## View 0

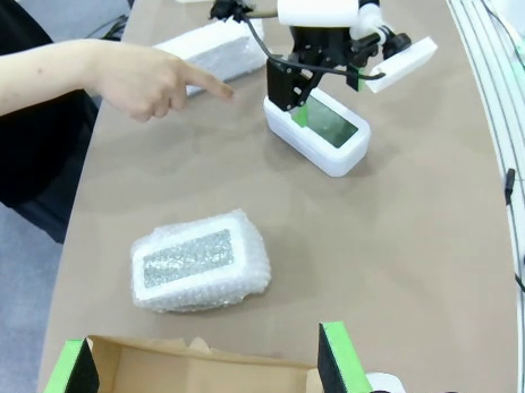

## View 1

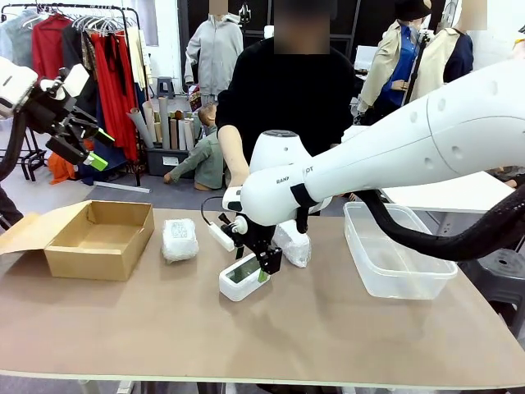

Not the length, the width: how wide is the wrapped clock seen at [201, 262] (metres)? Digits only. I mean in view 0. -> 0.097
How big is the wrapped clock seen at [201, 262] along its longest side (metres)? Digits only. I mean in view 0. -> 0.152
